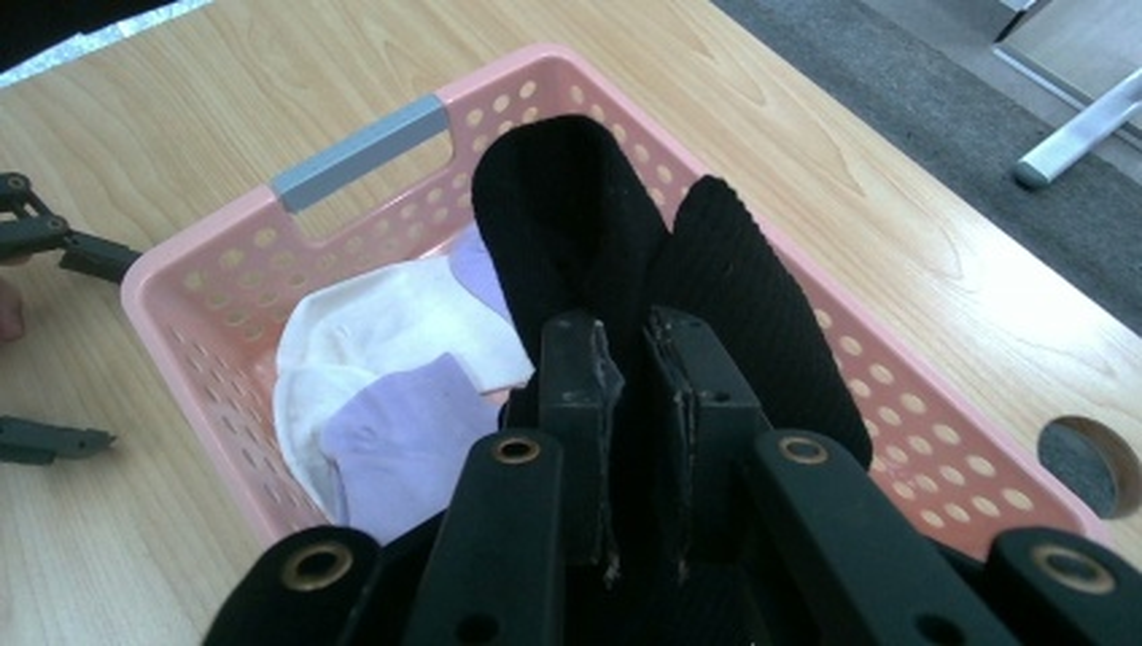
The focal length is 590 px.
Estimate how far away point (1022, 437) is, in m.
0.29
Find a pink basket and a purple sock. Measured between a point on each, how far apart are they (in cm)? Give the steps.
Pink basket: at (216, 289), depth ≈ 23.8 cm
Purple sock: at (397, 437), depth ≈ 25.4 cm
Difference across the image ≈ 9.4 cm
Depth difference = 25.4 - 23.8 = 1.6 cm
Straight-line distance = √(difference across the image² + depth difference²) = √(9.4² + 1.6²) = 9.5 cm
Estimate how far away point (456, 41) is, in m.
0.38
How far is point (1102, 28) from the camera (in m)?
1.26
